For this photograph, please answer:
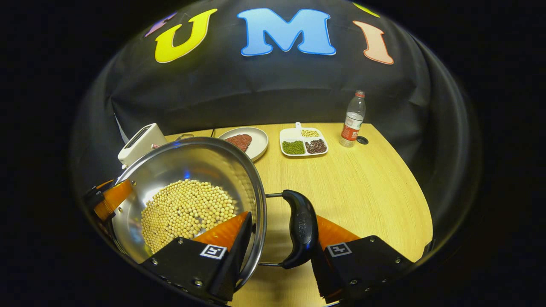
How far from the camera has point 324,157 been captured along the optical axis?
0.390 meters

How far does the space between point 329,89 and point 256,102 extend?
28.6 centimetres

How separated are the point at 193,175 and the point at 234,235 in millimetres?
146

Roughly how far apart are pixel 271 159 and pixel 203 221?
29.1 centimetres

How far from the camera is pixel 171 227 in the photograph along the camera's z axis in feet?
0.411

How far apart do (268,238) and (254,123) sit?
1.583 ft

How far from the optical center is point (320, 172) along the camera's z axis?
349 mm

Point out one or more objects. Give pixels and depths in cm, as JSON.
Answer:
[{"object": "plate", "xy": [245, 140], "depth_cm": 45.3}, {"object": "bottle", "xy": [352, 119], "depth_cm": 34.9}, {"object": "divided dish", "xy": [303, 143], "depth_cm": 42.8}, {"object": "wooden table", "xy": [363, 187], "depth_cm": 29.2}]

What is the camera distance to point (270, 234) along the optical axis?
238mm

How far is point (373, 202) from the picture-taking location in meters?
0.251

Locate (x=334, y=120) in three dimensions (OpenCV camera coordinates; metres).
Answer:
(0.263, -0.176, 0.526)

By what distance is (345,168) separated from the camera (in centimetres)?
34.9

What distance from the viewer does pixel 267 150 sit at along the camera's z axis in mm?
438

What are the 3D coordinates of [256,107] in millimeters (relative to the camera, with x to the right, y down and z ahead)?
(-67, -219, 501)

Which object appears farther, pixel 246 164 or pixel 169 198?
pixel 169 198

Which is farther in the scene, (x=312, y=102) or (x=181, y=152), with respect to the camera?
(x=312, y=102)

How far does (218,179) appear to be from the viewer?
17.8 cm

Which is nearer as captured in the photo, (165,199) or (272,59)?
(165,199)
